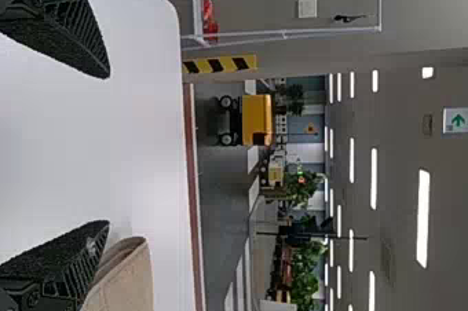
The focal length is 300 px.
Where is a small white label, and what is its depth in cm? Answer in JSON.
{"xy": [457, 116], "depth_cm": 273.6}
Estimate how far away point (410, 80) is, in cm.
429.8
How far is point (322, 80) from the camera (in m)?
8.412
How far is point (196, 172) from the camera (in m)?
3.267
